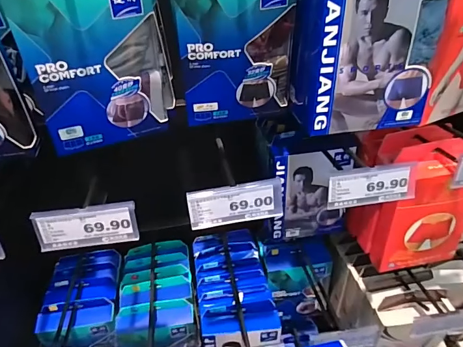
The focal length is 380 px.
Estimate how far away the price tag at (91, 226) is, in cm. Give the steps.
Endpoints: (35, 232), (136, 220)
Physical size ≈ 10.5 cm
Size in the image = sqrt((136 - 35)^2 + (232 - 220)^2) = 102 px
Distance = focal length * physical size / size in the image = 380 * 10.5 / 102 = 39.1 cm
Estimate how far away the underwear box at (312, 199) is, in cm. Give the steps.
Endpoints: (311, 152), (311, 236)
Physical size ≈ 14.1 cm
Size in the image = 236 - 152 = 84 px
Distance = focal length * physical size / size in the image = 380 * 14.1 / 84 = 63.8 cm
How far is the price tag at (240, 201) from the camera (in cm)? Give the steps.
Endpoints: (188, 210), (282, 194)
Physical size ≈ 10.3 cm
Size in the image = sqrt((282 - 188)^2 + (210 - 194)^2) = 95 px
Distance = focal length * physical size / size in the image = 380 * 10.3 / 95 = 41.2 cm
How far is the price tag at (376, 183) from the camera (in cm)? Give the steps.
Endpoints: (327, 192), (414, 179)
Physical size ≈ 9.7 cm
Size in the image = sqrt((414 - 327)^2 + (192 - 179)^2) = 88 px
Distance = focal length * physical size / size in the image = 380 * 9.7 / 88 = 41.9 cm
